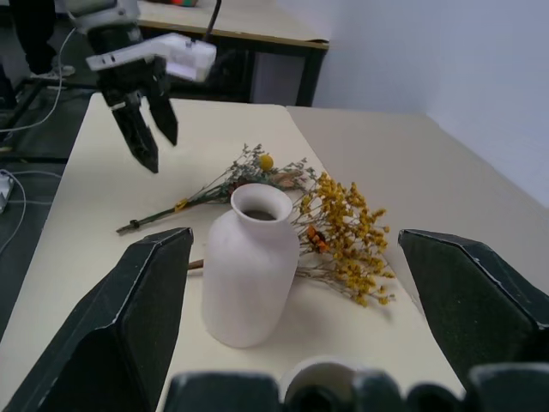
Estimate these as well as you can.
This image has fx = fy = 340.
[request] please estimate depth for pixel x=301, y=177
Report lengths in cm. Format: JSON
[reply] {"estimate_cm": 53.7}
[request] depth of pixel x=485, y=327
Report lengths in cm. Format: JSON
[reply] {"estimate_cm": 6.8}
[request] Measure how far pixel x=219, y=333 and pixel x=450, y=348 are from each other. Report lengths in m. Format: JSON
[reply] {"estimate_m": 0.248}
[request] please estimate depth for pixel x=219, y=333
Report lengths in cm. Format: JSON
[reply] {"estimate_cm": 29.8}
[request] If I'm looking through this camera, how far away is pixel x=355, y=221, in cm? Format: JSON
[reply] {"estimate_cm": 39.0}
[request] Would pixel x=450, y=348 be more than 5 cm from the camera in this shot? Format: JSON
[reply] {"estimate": true}
